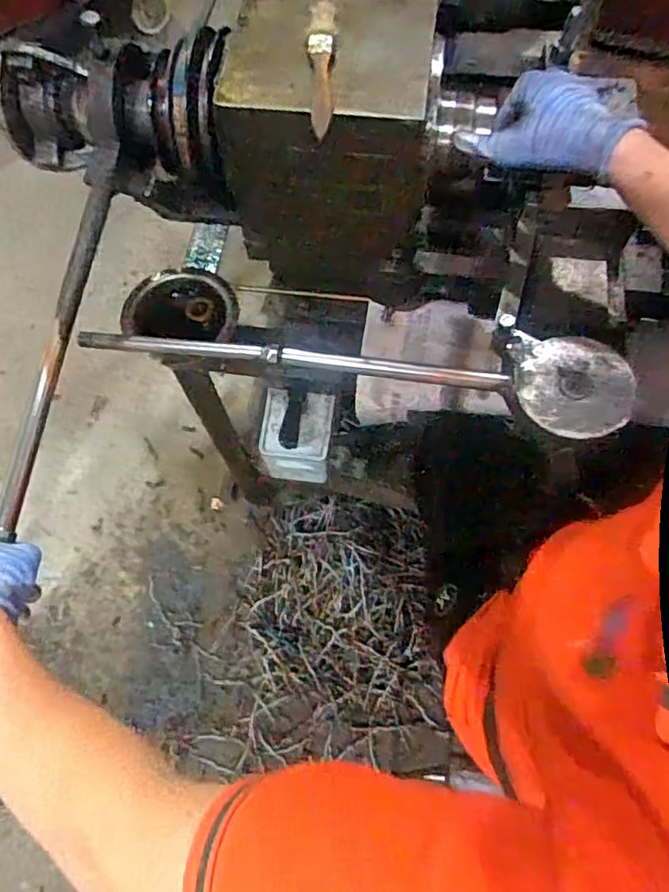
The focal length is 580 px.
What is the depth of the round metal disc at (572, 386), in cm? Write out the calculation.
Endpoints: (511, 385), (637, 385)
Actual size ≈ 10.9 cm
Apparent size = 637 − 511 = 126 px
Depth = focal length × actual size / apparent size = 580 × 10.9 / 126 = 50.2 cm
